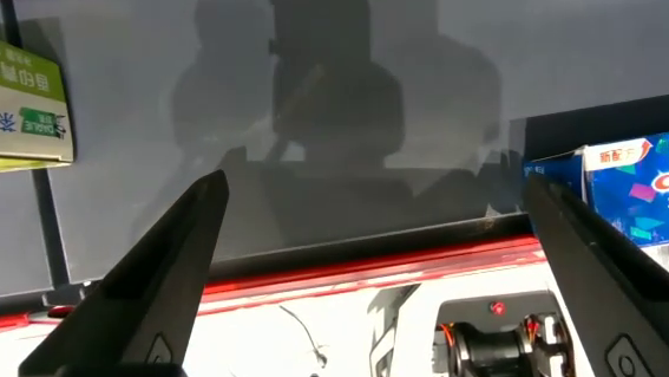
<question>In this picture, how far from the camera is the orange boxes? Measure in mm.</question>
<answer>orange boxes not found</answer>
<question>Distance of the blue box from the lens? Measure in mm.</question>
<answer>109</answer>
